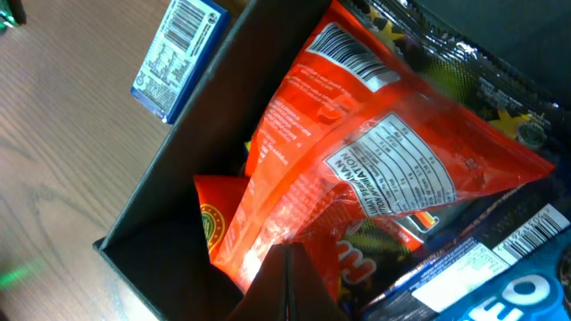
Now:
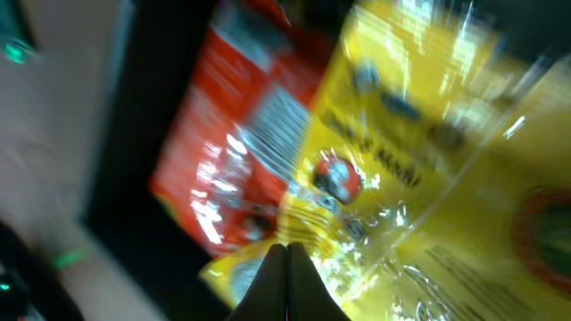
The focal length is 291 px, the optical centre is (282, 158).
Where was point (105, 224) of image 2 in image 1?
[138, 256]
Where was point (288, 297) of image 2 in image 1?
on the gripper
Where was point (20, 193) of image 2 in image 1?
out of view
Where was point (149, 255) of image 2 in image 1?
[195, 298]
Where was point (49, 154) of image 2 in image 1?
[13, 149]
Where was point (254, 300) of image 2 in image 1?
on the gripper
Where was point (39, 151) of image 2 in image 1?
out of view
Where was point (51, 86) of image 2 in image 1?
[33, 66]
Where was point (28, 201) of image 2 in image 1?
out of view
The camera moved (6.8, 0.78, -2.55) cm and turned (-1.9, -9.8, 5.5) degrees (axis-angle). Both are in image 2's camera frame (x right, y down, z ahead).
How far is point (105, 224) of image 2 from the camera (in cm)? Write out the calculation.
Same point in image 1: (138, 256)
Lens distortion: small
With the camera's turn undone = (138, 256) rotated by (1.9, 9.8, -5.5) degrees = (205, 250)
Parallax in x = 205 - 105 = 100 px
Pixels from centre = 205 - 282 = -77 px
Depth = (focal length * move right - pixels from centre * move ahead) / parallax = (291 * 6.8 - (-77) * (-2.55)) / 100 = (1978.8 - 196.35) / 100 = 1782.45 / 100 = 17.8 cm
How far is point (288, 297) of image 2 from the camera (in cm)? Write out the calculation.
Same point in image 1: it moves with the camera, so can't triangulate
Depth ≈ 6.4 cm
